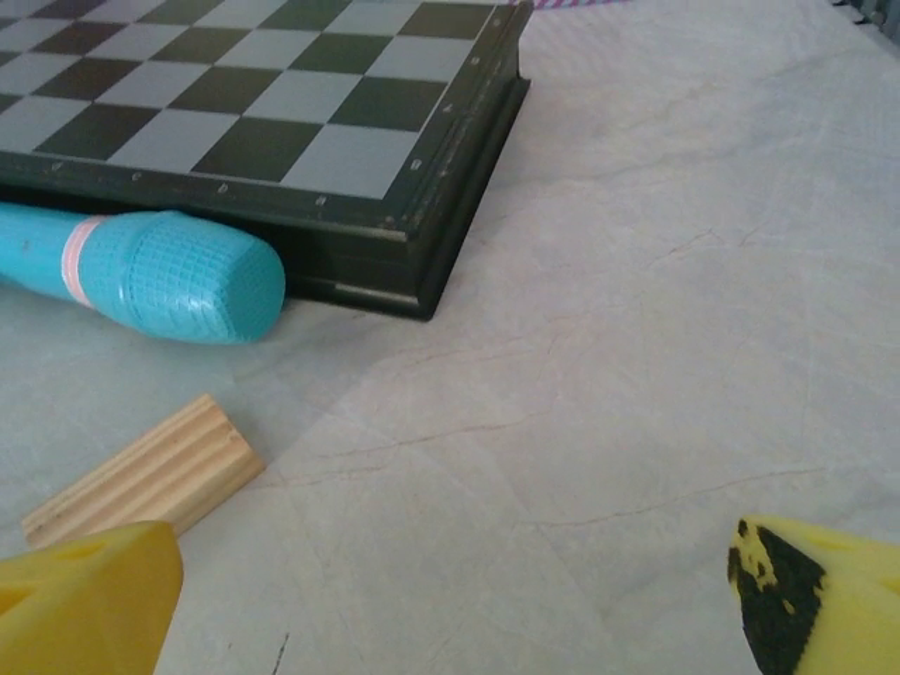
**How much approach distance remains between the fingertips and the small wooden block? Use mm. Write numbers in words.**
fifty-nine millimetres

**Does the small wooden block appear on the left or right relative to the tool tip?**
left

